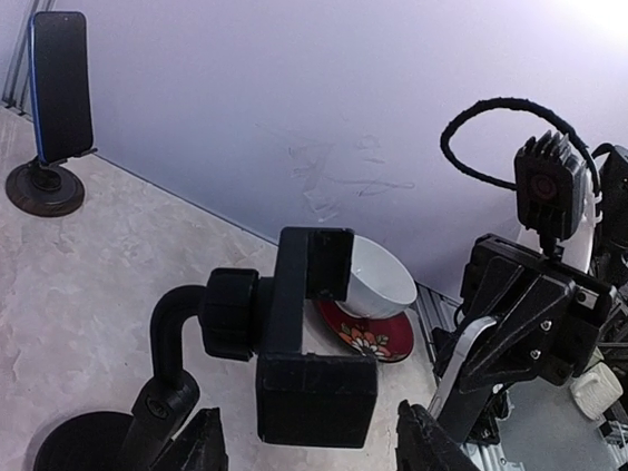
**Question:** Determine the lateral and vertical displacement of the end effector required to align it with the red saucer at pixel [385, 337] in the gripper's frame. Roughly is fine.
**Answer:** 10 centimeters to the right / 25 centimeters down

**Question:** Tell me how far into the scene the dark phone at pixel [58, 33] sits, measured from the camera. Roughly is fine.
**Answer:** 28 centimeters

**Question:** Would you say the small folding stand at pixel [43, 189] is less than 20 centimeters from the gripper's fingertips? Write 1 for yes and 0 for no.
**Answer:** 0

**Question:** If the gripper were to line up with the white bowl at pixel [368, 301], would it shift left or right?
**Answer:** right

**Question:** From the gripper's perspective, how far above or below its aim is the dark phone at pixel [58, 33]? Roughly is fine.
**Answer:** 13 centimeters up

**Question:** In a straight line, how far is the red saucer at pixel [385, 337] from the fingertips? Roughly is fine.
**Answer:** 41 centimeters

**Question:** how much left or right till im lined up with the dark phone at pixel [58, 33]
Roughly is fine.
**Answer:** 23 centimeters to the left

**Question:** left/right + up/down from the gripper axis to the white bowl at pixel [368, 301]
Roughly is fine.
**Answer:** 7 centimeters to the right / 17 centimeters down

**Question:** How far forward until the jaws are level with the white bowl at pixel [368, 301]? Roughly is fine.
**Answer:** 29 centimeters

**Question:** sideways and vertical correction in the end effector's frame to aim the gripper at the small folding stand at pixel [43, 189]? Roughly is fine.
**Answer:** 28 centimeters to the left / 3 centimeters down

